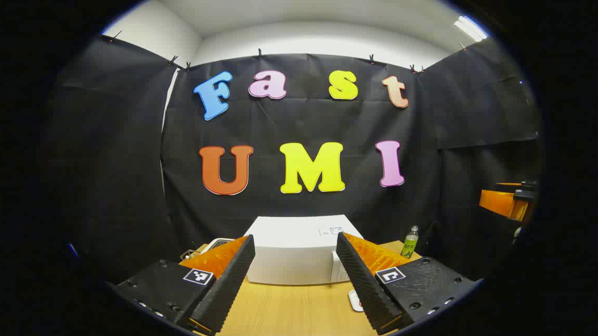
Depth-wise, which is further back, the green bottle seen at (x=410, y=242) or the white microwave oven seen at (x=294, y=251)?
The green bottle
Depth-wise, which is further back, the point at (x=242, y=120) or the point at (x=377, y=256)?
The point at (x=242, y=120)
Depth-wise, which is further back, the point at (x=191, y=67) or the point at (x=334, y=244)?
The point at (x=191, y=67)
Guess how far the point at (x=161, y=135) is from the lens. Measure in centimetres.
69.5 centimetres
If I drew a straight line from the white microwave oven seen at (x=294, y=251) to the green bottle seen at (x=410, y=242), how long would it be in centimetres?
47.2 centimetres
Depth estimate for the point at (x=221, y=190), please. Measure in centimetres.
77.9 centimetres
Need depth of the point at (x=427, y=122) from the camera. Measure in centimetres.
77.5 centimetres
